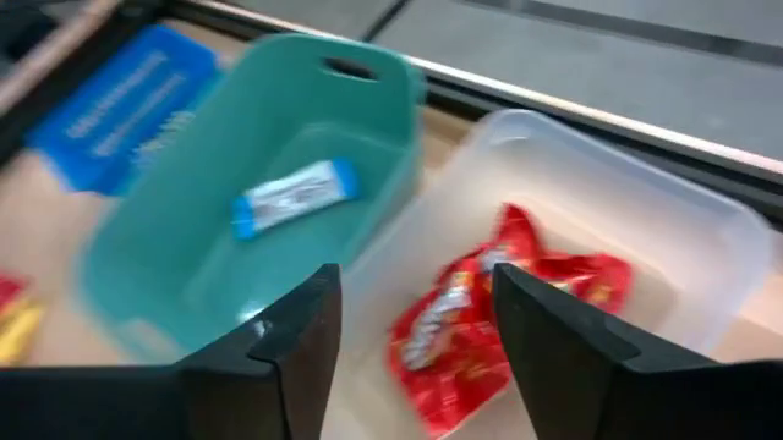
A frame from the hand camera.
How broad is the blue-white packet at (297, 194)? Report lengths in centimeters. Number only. 2.9
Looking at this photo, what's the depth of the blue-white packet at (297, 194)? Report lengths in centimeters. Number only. 28.0
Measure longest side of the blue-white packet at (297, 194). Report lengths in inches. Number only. 3.7
